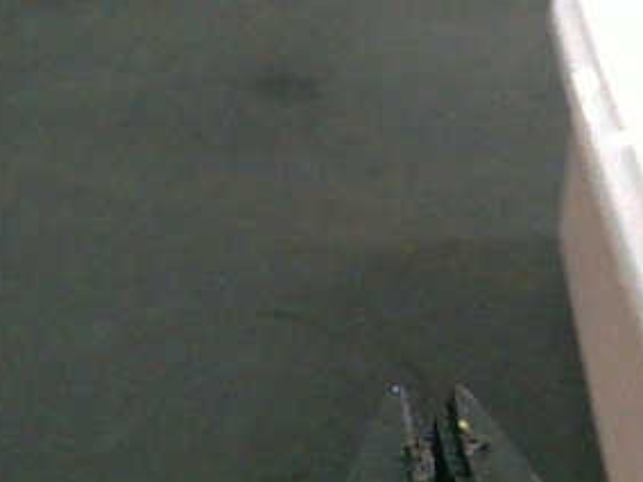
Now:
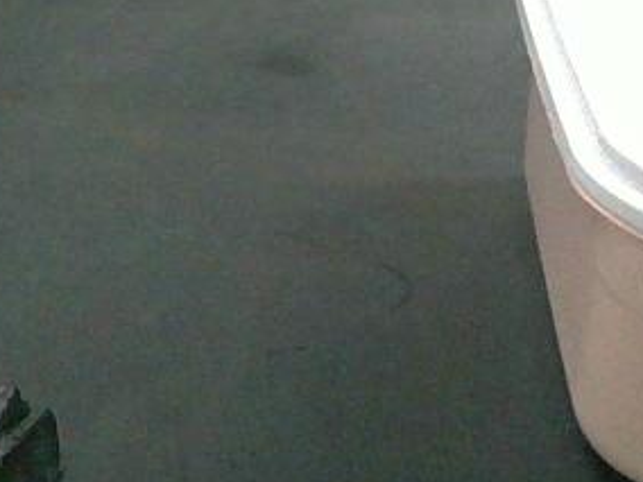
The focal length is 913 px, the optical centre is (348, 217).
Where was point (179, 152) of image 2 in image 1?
[163, 202]
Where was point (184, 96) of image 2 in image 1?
[171, 127]
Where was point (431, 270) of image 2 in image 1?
[452, 364]
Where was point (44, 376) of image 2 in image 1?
out of view
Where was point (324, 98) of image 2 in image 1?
[329, 130]
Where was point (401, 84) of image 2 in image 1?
[415, 111]
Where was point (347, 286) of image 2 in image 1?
[354, 387]
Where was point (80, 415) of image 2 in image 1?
out of view
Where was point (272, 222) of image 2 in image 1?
[268, 298]
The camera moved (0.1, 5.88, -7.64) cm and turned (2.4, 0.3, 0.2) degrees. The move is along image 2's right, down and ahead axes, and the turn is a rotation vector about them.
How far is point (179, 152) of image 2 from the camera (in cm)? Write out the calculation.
In image 1: (163, 202)
Lens distortion: small
Without the rotation = (163, 202) rotated by (-2.4, -0.3, -0.2) degrees = (158, 241)
Shift in y = 241 − 152 = 89 px
Pixels from centre = 241 − 217 = 24 px
Depth = (focal length × move down − pixels from centre × move ahead) ÷ shift = (913 × 5.88 − 24 × (-7.64)) ÷ 89 = (5368.44 − (-183.36)) ÷ 89 = 5551.8 ÷ 89 = 62.4 cm
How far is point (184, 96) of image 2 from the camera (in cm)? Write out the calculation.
In image 1: (171, 127)
Lens distortion: small
Without the rotation = (171, 127) rotated by (-2.4, -0.3, -0.2) degrees = (166, 166)
Shift in y = 166 − 96 = 70 px
Pixels from centre = 166 − 217 = -51 px
Depth = (focal length × move down − pixels from centre × move ahead) ÷ shift = (913 × 5.88 − (-51) × (-7.64)) ÷ 70 = (5368.44 − 389.64) ÷ 70 = 4978.8 ÷ 70 = 71.1 cm
